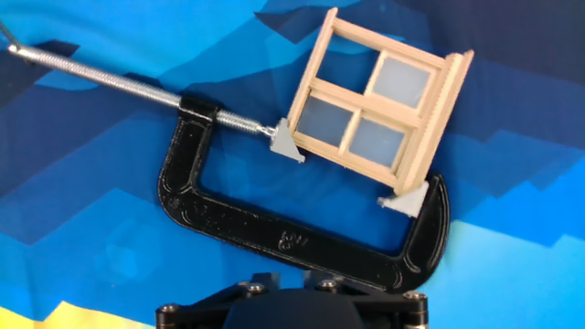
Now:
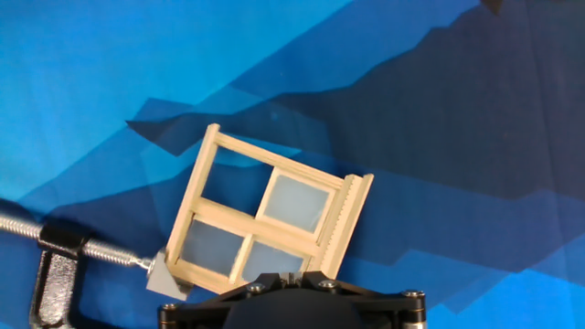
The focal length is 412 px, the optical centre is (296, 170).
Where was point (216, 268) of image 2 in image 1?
[327, 139]
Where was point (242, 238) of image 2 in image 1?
[352, 112]
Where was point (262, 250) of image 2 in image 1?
[368, 126]
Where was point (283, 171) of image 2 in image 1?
[391, 53]
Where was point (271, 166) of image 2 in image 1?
[378, 51]
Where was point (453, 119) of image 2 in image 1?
[529, 16]
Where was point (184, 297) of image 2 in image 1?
[302, 158]
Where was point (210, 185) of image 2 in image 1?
[323, 68]
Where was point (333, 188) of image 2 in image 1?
[434, 68]
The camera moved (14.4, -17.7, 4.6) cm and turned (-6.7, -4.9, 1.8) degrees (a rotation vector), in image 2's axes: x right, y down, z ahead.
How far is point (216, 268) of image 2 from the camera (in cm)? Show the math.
Same point in image 1: (327, 139)
Lens distortion: small
Corrected for the turn = (327, 139) rotated by (6.7, 4.9, -1.8) degrees = (362, 88)
Parallax in y = 88 − 268 = -180 px
Pixels from centre = 88 − 170 = -82 px
Depth = (focal length × move down − pixels from centre × move ahead) / parallax = (412 × (-17.7) − (-82) × 4.6) / (-180) = (-7292.4 − (-377.2)) / (-180) = -6915.2 / (-180) = 38.4 cm
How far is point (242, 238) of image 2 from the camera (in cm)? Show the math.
Same point in image 1: (352, 112)
Lens distortion: small
Corrected for the turn = (352, 112) rotated by (6.7, 4.9, -1.8) degrees = (388, 58)
Parallax in y = 58 − 238 = -180 px
Pixels from centre = 58 − 170 = -112 px
Depth = (focal length × move down − pixels from centre × move ahead) / parallax = (412 × (-17.7) − (-112) × 4.6) / (-180) = (-7292.4 − (-515.2)) / (-180) = -6777.2 / (-180) = 37.7 cm
